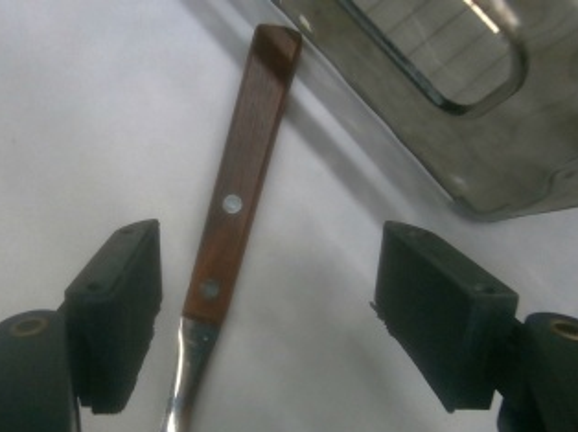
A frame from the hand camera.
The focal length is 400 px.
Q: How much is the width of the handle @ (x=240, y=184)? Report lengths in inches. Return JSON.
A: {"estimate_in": 0.6}
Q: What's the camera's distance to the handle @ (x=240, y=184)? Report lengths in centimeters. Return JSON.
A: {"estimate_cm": 12.5}
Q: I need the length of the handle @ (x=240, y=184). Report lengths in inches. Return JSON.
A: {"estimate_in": 3.9}
